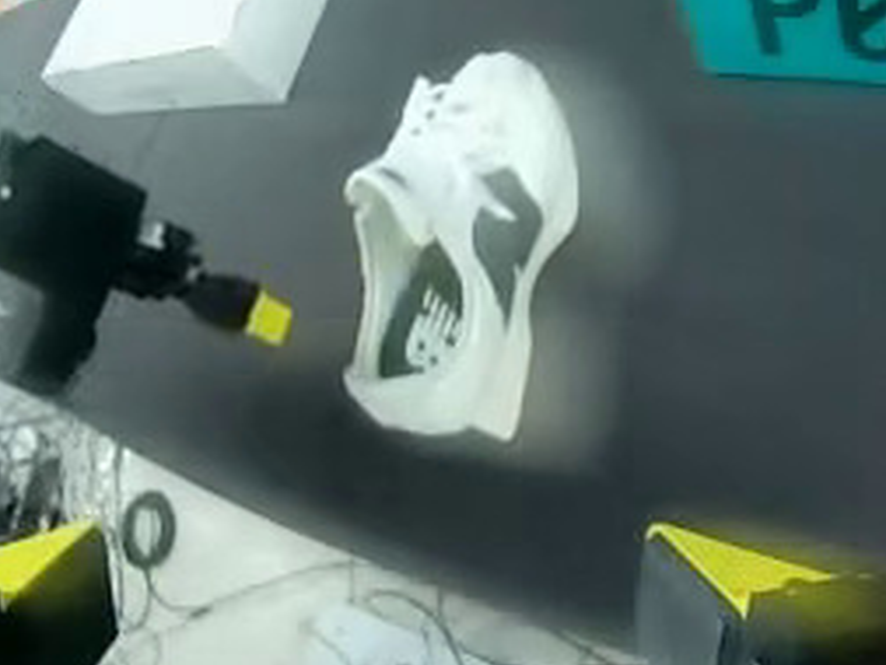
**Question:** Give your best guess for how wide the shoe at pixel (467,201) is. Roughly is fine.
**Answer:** Probably around 0.14 m.

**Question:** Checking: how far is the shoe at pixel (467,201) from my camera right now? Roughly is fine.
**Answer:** Close to 0.47 m.

